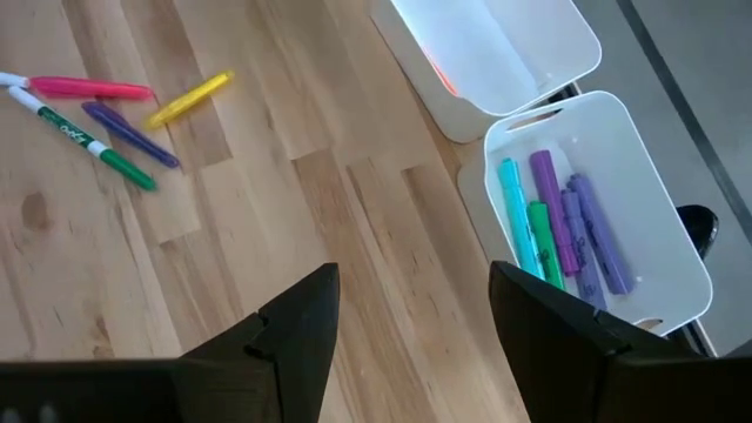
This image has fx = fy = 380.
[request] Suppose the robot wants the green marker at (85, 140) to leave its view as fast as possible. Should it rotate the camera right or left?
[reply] right
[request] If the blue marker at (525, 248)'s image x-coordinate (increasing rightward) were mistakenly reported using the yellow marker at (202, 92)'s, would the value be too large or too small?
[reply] too small
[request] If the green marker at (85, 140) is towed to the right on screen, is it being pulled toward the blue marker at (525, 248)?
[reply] yes
